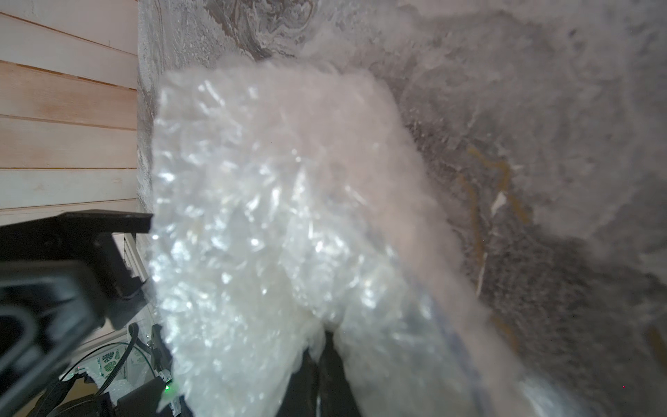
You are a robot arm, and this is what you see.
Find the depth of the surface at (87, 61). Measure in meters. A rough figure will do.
0.33 meters
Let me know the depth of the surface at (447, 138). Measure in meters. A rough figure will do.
0.09 meters
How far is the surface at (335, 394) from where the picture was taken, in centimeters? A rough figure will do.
6 centimeters
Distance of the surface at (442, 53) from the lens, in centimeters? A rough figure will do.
8 centimeters
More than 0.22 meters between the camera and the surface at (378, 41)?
nope
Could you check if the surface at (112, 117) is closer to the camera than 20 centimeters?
nope
